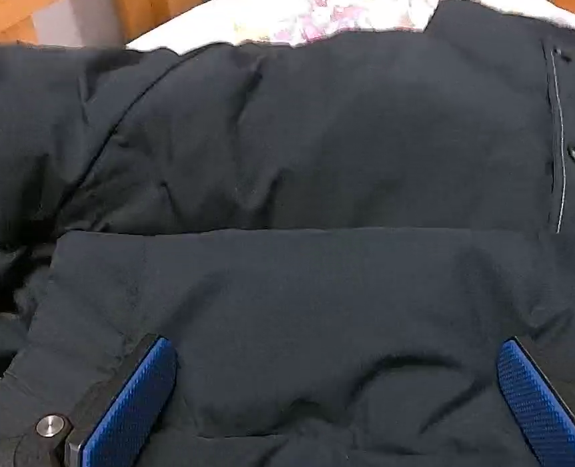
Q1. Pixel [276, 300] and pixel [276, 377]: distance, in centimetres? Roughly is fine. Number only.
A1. 2

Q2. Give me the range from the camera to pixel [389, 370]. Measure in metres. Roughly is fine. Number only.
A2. 0.10

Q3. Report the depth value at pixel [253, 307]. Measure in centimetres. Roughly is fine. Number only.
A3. 11

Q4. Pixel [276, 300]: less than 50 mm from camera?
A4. nope

